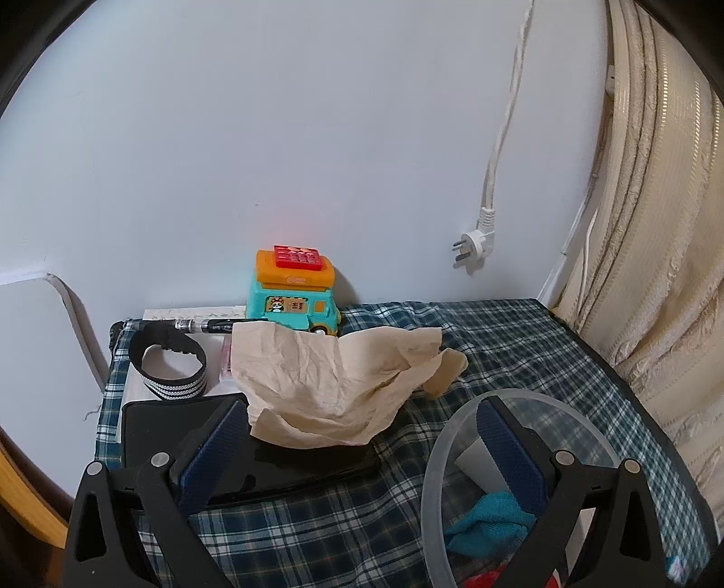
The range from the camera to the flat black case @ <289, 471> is 14.2 cm.
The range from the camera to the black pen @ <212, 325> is 19.3 cm.
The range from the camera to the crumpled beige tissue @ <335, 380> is 19.9 cm.
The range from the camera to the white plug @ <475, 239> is 30.4 cm.
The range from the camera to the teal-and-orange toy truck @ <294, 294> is 22.0 cm.
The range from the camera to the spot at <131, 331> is 18.7 cm.
